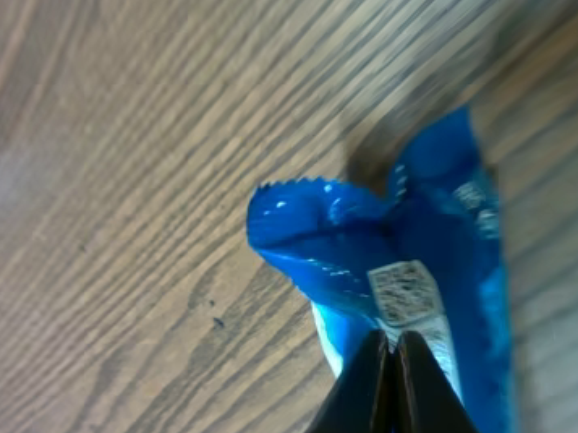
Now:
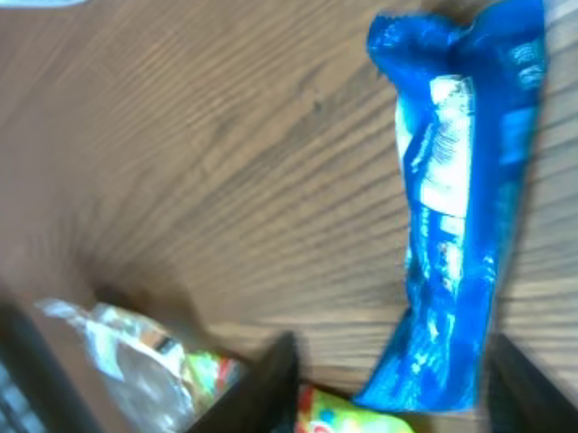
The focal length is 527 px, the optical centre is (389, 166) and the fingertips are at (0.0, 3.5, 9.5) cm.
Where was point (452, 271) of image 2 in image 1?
out of view
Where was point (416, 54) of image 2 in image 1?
[332, 236]
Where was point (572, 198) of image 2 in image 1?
out of view
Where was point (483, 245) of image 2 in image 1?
out of view
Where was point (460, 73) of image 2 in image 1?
[406, 258]
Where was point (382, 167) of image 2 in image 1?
[322, 387]
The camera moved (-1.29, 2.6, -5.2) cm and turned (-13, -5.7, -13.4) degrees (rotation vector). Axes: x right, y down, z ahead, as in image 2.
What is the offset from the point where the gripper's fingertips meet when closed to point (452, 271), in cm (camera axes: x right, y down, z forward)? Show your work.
Same point in image 1: out of view, so can't triangulate
Depth ≈ 18.9 cm
Right of the camera = (x − centre x) × depth ÷ focal length = (452 − 389) × 18.9 ÷ 527 = 2.3 cm
Down from the camera = (y − centre y) × depth ÷ focal length = (271 − 166) × 18.9 ÷ 527 = 3.8 cm
From the fingertips = (right, down, depth) − fingertips = (2.3, 3.8, 18.9) − (0.0, 3.5, 9.5) = (2.3, 0.3, 9.4) cm
Between the fingers? no
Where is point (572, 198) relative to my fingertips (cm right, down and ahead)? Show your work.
Same point in image 1: out of view, so can't triangulate
Depth ≈ 19.5 cm
Right of the camera = (x − centre x) × depth ÷ focal length = (572 − 389) × 19.5 ÷ 527 = 6.8 cm
Down from the camera = (y − centre y) × depth ÷ focal length = (198 − 166) × 19.5 ÷ 527 = 1.2 cm
From the fingertips = (right, down, depth) − fingertips = (6.8, 1.2, 19.5) − (0.0, 3.5, 9.5) = (6.8, -2.3, 10.0) cm
Between the fingers? no
